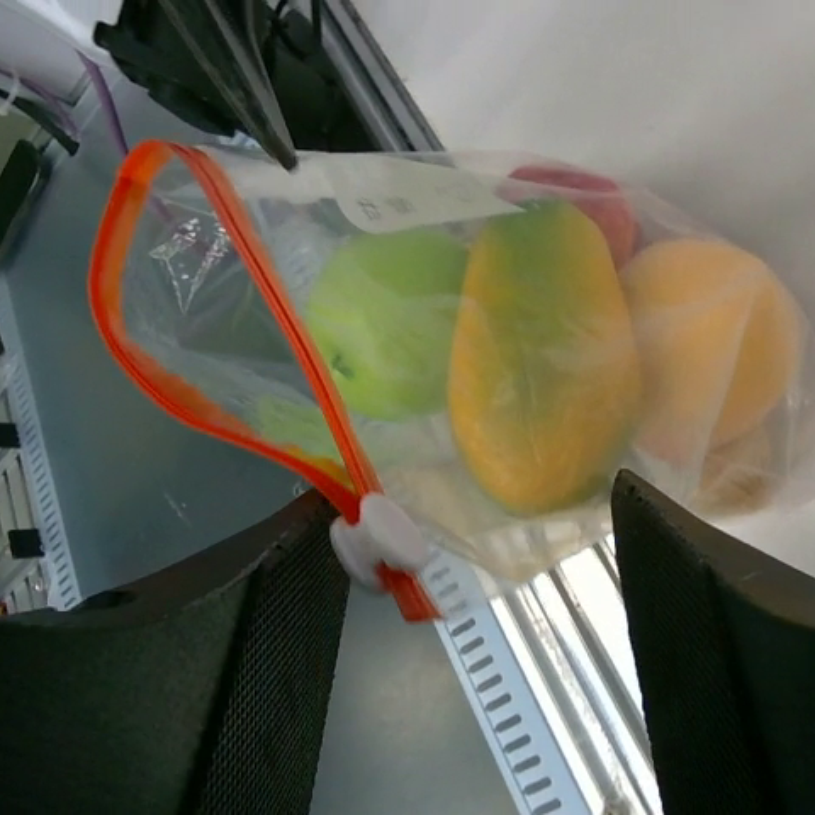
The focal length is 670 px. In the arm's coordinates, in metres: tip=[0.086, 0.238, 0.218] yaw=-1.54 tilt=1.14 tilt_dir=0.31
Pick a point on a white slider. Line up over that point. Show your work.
White slider: pixel (370, 539)
Where the gripper would land: (703, 508)
Error right in the image ≈ -0.001 m
Error up in the image ≈ -0.011 m
Image right, in the arm's axes = (cos(yaw), sin(yaw)) = (cos(-1.54), sin(-1.54)) = (0.031, -1.000)
Image up, in the arm's axes = (-sin(yaw), cos(yaw)) = (1.000, 0.031)
Move = error right * image right + error up * image up = -0.001 * (0.031, -1.000) + (-0.011) * (1.000, 0.031) = (-0.011, 0.001) m
New position = tip + move = (0.086, 0.238) + (-0.011, 0.001) = (0.075, 0.239) m
Distance to move = sqrt((-0.011)^2 + 0.001^2) = 0.011 m
Lined up before the move (within 0.02 m)? 0.011 < 0.02, so yes
